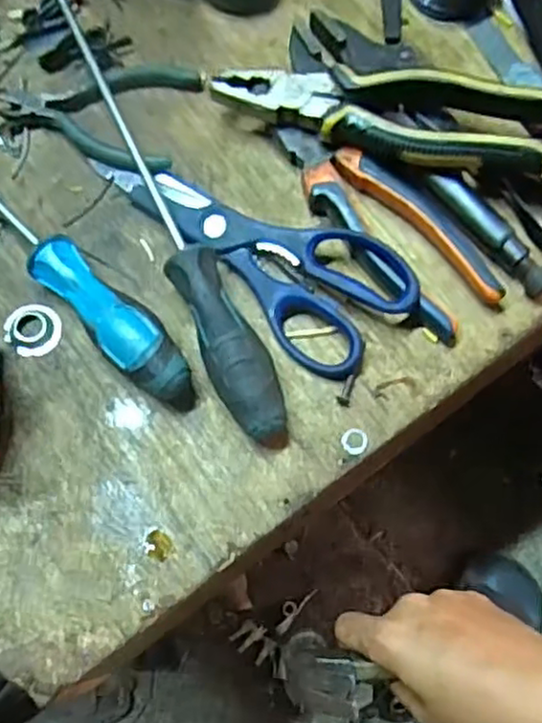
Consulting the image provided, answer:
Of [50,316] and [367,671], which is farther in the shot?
[50,316]

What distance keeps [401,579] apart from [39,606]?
404mm

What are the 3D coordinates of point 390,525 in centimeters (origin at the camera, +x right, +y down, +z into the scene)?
(12.4, 17.1, 67.2)

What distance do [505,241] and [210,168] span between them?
0.596ft

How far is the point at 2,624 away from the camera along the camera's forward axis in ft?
1.125

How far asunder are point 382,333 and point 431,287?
4.2cm

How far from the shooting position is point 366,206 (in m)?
0.423

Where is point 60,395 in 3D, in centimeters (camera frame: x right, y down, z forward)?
(-11.9, 2.1, 38.8)

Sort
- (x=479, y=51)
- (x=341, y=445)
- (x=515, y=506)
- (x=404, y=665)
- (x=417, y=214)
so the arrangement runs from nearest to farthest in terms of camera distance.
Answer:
(x=404, y=665), (x=341, y=445), (x=417, y=214), (x=479, y=51), (x=515, y=506)

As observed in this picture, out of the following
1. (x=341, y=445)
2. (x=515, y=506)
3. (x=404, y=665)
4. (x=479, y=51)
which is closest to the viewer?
(x=404, y=665)

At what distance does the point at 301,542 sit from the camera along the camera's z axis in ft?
2.163

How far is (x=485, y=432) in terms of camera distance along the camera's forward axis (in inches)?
27.22

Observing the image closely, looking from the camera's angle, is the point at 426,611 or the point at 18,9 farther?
the point at 18,9

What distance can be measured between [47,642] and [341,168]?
31.5cm

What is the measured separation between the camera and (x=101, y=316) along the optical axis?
0.373 meters

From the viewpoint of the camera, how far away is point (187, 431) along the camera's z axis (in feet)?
1.245

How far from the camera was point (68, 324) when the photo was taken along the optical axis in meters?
0.403

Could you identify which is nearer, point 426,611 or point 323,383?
point 426,611

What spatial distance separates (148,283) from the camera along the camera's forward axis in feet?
1.351

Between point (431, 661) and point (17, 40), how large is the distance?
450 mm

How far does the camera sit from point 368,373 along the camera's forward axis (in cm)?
38.7

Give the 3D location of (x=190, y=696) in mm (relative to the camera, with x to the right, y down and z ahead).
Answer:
(-80, 328, 615)
